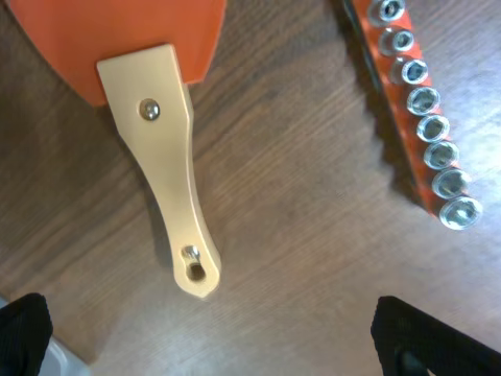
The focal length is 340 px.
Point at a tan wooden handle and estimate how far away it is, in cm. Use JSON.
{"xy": [165, 156], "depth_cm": 15.8}
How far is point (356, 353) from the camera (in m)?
0.217
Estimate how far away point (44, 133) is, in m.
0.175
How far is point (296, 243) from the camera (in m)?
0.188
